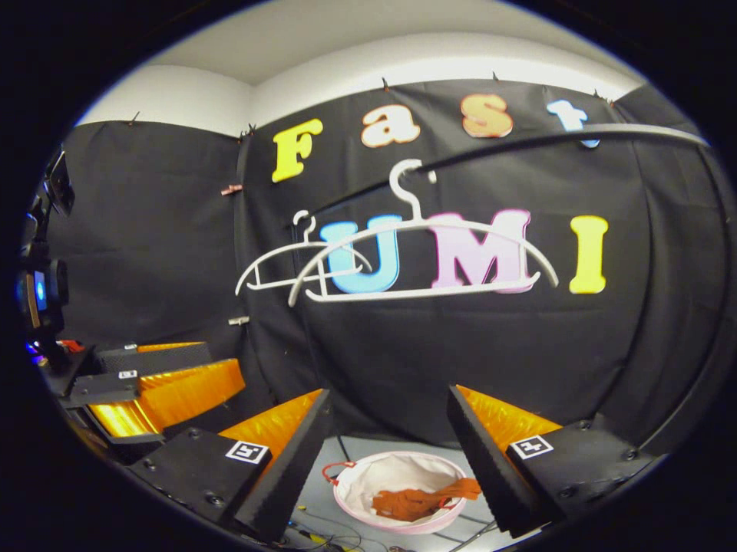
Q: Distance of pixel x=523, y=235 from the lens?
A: around 66.1 cm
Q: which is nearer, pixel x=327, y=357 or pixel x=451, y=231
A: pixel x=451, y=231
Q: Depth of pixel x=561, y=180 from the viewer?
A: around 58.2 cm
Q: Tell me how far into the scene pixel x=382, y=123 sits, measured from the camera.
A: around 79.1 cm
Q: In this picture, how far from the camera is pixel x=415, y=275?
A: around 81.8 cm
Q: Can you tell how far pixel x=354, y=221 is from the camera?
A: around 87.8 cm
